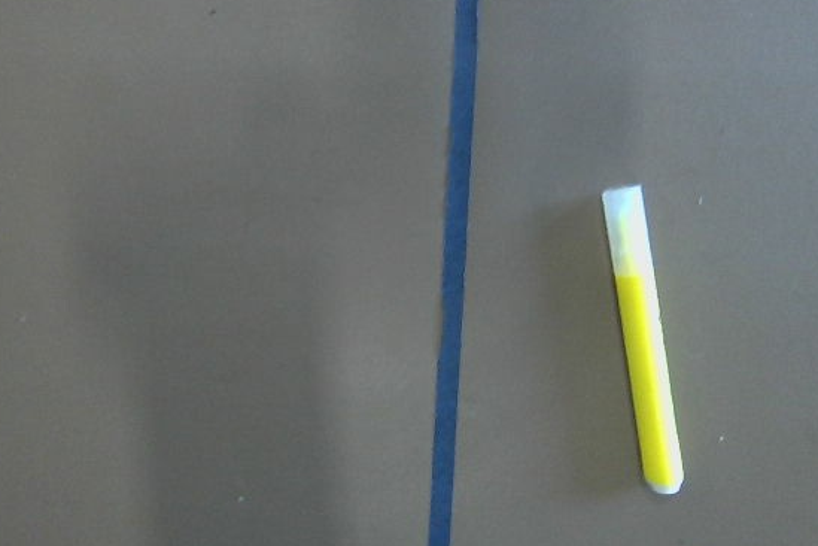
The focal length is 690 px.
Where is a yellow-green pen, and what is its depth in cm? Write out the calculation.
Position in the image: (625, 215)
Edges: (621, 188), (666, 492)
Apparent size = √((666 − 621)² + (492 − 188)²) = 307 px
Actual size ≈ 13.4 cm
Distance = focal length × actual size / apparent size = 690 × 13.4 / 307 = 30.1 cm
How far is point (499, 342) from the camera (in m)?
0.30
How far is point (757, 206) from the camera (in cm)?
29.1
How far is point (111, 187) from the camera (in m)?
0.31
